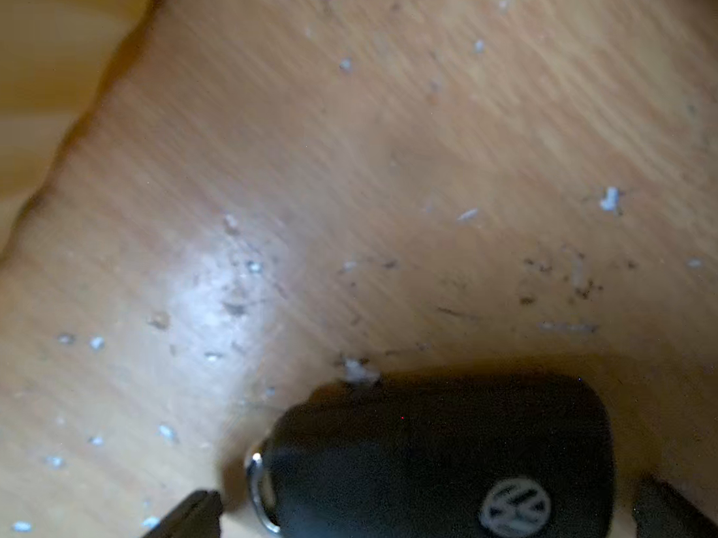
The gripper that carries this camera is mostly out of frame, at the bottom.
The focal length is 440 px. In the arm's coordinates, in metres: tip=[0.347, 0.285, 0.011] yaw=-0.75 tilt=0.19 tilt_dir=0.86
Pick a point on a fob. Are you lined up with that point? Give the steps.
Fob: at (442, 475)
Going straight down, the gripper lands at: (420, 510)
Offset right in the image ≈ 0.004 m
Offset up in the image ≈ 0.021 m
Image right, in the arm's axes = (cos(yaw), sin(yaw)) = (cos(-0.75), sin(-0.75)) = (0.732, -0.682)
Image up, in the arm's axes = (-sin(yaw), cos(yaw)) = (0.682, 0.732)
Move = offset right * image right + offset up * image up = 0.004 * (0.732, -0.682) + 0.021 * (0.682, 0.732) = (0.017, 0.013) m
Goal = tip + move = (0.347, 0.285) + (0.017, 0.013) = (0.364, 0.298) m
Length of the move = sqrt(0.017^2 + 0.013^2) = 0.021 m
Lined up (within 0.02 m)? 0.021 >= 0.02, so no
